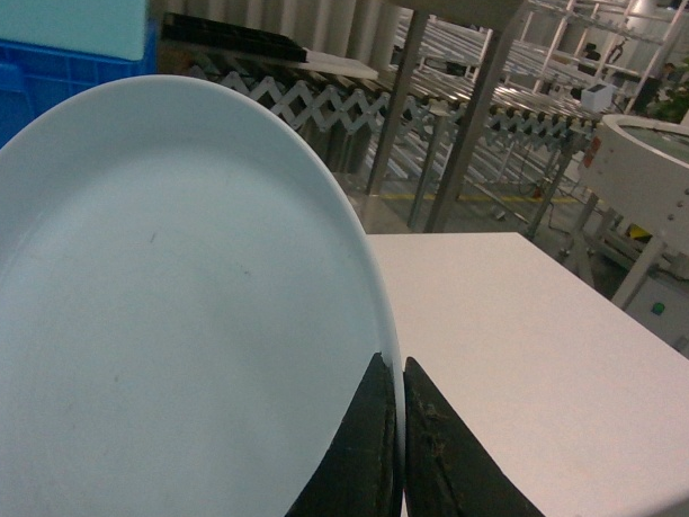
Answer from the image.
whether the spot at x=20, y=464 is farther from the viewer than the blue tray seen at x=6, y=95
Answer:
no
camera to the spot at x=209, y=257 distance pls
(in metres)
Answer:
0.134 m
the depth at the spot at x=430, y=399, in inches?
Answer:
3.2 in
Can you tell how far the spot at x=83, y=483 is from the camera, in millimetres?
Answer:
132 mm
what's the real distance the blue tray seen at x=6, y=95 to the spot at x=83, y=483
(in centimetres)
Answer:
52.5 cm
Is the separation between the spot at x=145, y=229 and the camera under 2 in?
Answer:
no
